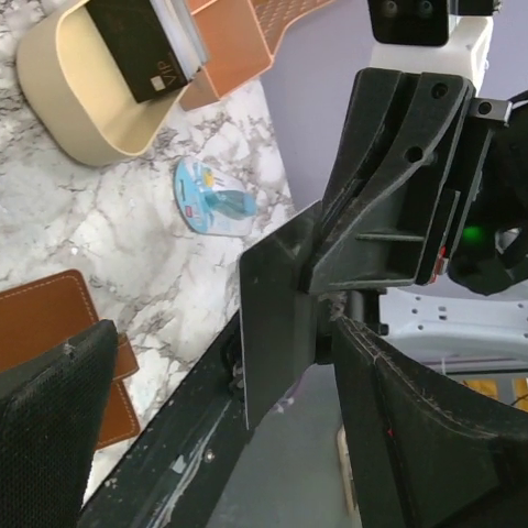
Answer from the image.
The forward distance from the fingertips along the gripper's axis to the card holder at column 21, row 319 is 5.8 cm.
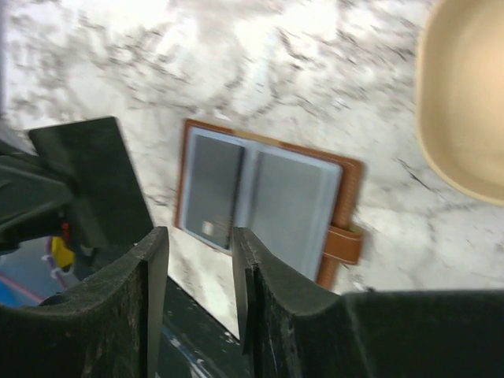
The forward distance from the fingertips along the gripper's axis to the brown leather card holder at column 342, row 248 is 2.6 cm.
